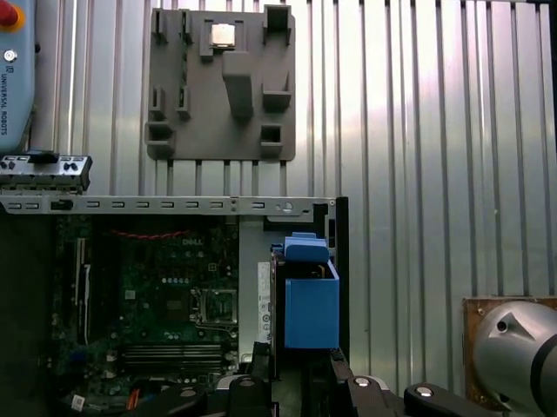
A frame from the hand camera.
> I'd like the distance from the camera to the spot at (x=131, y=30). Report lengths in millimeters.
About 492 millimeters
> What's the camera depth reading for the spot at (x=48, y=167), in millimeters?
About 347 millimeters
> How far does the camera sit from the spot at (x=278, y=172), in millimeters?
About 489 millimeters
